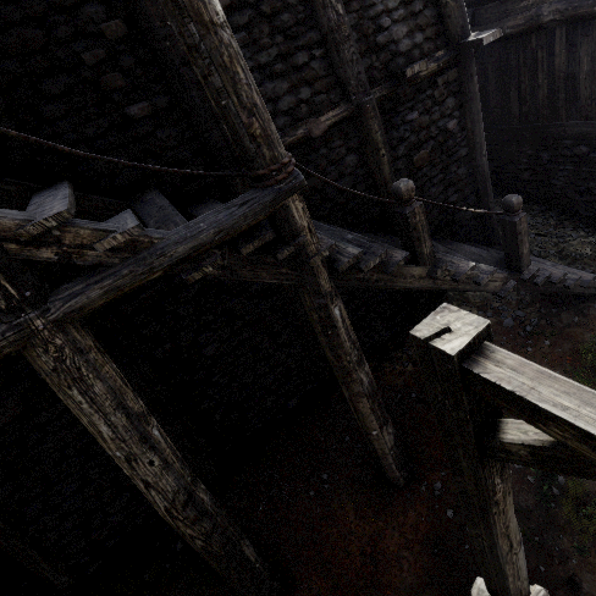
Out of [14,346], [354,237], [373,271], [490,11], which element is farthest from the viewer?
[490,11]

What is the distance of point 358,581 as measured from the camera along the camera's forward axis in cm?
561

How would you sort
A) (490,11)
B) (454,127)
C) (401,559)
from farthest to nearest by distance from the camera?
(490,11) → (454,127) → (401,559)

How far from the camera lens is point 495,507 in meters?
2.70

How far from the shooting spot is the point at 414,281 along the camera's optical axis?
4993mm

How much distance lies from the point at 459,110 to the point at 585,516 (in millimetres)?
6836

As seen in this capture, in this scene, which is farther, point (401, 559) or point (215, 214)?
point (401, 559)

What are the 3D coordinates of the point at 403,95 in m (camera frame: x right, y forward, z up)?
(1.86, 6.44, 3.56)

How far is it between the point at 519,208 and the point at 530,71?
17.9 ft

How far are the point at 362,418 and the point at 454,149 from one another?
5532 mm

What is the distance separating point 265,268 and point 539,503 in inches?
200

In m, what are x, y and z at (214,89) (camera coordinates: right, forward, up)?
(-0.70, 3.22, 1.77)

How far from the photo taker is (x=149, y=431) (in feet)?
13.0

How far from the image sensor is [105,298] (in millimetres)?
3340

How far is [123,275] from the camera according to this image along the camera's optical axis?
10.9ft

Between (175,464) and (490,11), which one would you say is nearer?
(175,464)

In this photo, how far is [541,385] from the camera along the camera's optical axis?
166 centimetres

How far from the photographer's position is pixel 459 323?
6.46 ft

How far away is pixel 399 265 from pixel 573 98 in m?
7.25

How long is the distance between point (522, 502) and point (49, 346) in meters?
6.14

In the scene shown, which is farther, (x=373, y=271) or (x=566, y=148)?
(x=566, y=148)

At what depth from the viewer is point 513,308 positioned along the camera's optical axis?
8.01 m

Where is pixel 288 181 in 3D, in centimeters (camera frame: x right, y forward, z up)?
(-8, 370, 114)
